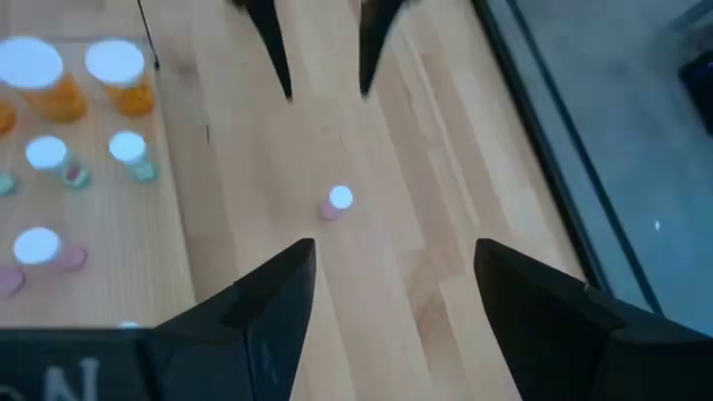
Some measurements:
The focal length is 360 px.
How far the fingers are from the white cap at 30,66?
Straight-line range from the fingertips to the white cap at 30,66: 359 mm.
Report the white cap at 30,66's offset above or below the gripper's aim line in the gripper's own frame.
The TCP, moving up or down in the tool frame to center on the white cap at 30,66, needs to go 55 mm up.
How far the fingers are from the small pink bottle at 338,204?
Straight-line range from the fingertips to the small pink bottle at 338,204: 287 mm.
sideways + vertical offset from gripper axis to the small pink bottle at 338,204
In the gripper frame, pointing the fingers straight at the small pink bottle at 338,204 calls for a shift of 33 mm left and 89 mm down.
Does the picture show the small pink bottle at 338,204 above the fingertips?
Yes.
